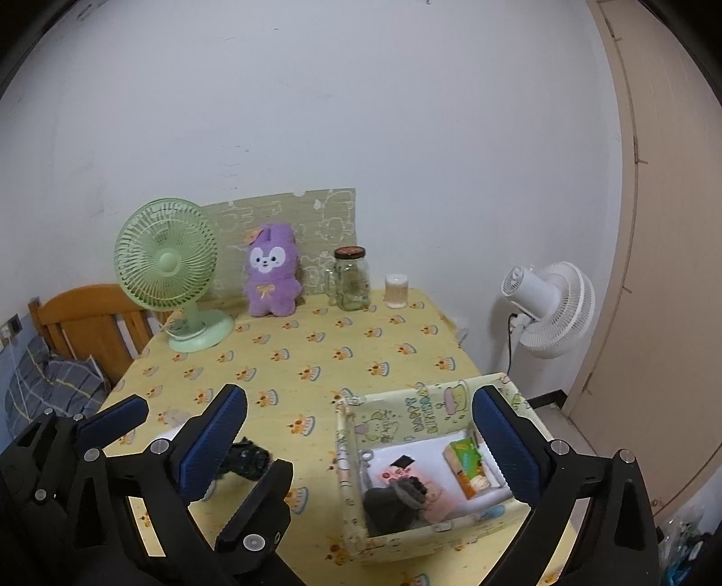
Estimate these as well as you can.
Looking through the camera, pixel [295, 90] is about 20.4 inches away.
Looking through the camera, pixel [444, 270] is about 30.4 inches away.
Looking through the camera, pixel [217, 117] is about 20.4 inches away.
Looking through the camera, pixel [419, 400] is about 11.0 inches away.
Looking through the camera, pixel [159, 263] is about 15.5 inches away.
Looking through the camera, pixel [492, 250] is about 29.8 inches away.
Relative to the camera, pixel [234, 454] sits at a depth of 10.7 inches.
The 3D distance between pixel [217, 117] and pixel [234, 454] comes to 29.0 inches.
